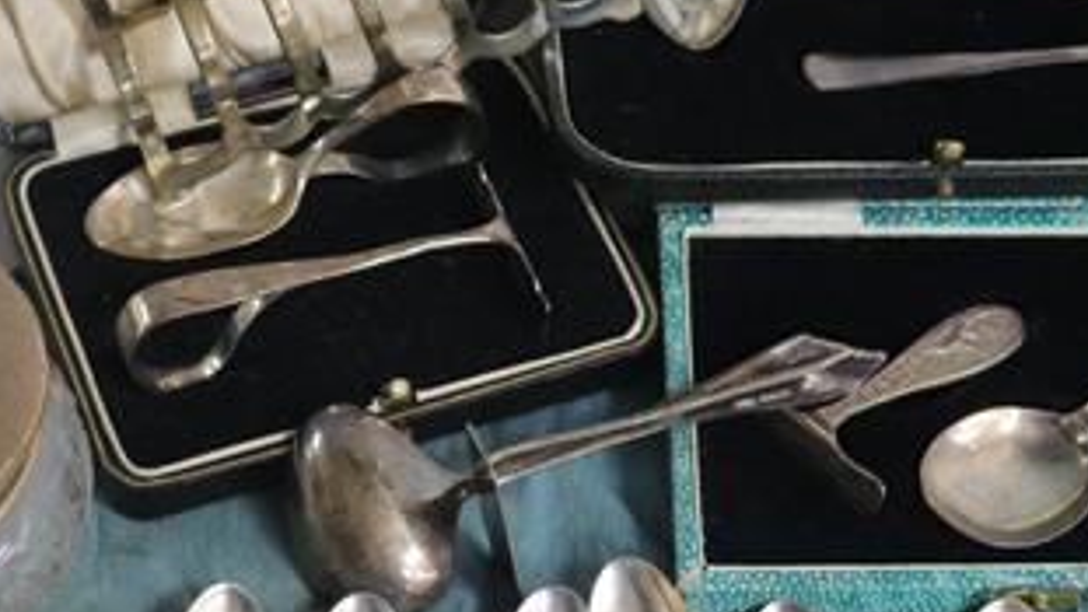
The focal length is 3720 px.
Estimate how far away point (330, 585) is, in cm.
82.8
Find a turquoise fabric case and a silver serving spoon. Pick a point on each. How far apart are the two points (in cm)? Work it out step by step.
Turquoise fabric case: pixel (1033, 568), depth ≈ 81.5 cm
Silver serving spoon: pixel (421, 498), depth ≈ 82.4 cm
Offset across the image ≈ 13.5 cm
Depth offset = 82.4 − 81.5 = 0.9 cm
Straight-line distance = √(offset across the image² + depth offset²) = √(13.5² + 0.9²) = 13.5 cm
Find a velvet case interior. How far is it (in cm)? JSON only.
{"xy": [942, 15], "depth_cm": 90.6}
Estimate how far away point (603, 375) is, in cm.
85.6
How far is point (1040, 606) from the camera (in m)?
0.822
